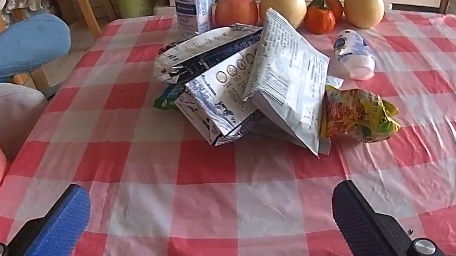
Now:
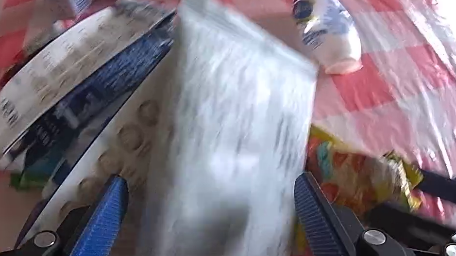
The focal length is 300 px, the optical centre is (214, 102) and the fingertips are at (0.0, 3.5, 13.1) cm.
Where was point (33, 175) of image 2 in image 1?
[172, 98]
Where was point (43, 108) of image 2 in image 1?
[193, 55]
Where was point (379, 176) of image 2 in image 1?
[364, 98]
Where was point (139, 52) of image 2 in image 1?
[244, 43]
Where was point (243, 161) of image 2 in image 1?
[292, 73]
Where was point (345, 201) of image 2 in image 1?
[345, 110]
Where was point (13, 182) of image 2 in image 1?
[156, 104]
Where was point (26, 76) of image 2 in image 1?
[181, 47]
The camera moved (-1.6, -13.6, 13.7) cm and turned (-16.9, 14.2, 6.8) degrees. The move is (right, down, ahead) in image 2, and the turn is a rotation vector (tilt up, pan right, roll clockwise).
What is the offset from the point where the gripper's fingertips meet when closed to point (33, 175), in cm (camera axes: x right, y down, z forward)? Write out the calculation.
Match in image 1: (172, 98)
Lens distortion: too large to triangulate
Depth ≈ 16.4 cm
Right of the camera ≈ -11.7 cm
Down from the camera ≈ 4.7 cm
Offset = (right, down, depth) − fingertips = (-11.7, 4.7, 16.4) − (0.0, 3.5, 13.1) = (-11.7, 1.2, 3.3) cm
Would the fingertips close on that exact spot? no
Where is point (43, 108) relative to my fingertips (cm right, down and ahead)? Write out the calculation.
Match in image 1: (193, 55)
Lens distortion: large, but it has little effect on this depth
Corrected for the turn = (193, 55) rotated by (16.9, -14.2, -6.8) degrees = (97, -41)
Parallax in y = -41 − 108 = -149 px
Pixels from centre = -41 − 102 = -143 px
Depth = (focal length × move down − pixels from centre × move ahead) ÷ parallax = (300 × (-13.6) − (-143) × 13.7) ÷ (-149) = (-4080 − (-1959.1)) ÷ (-149) = -2120.9 ÷ (-149) = 14.2 cm
Right of the camera ≈ -9.1 cm
Down from the camera ≈ 0.3 cm
Offset = (right, down, depth) − fingertips = (-9.1, 0.3, 14.2) − (0.0, 3.5, 13.1) = (-9.1, -3.2, 1.1) cm
Would the fingertips close on that exact spot? no
